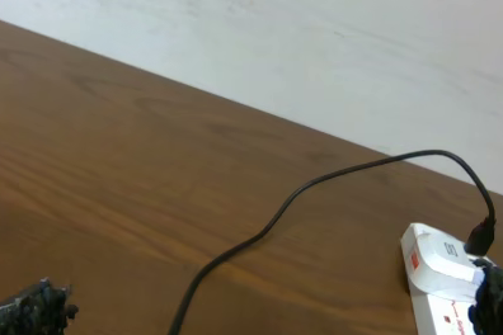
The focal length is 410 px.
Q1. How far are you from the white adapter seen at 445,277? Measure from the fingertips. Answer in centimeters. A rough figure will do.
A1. Around 28 cm to the white adapter seen at 445,277.

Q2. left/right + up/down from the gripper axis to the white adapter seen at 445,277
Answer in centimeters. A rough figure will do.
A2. In gripper coordinates, pointing the fingers straight at the white adapter seen at 445,277 calls for a shift of 15 cm to the right and 14 cm down.

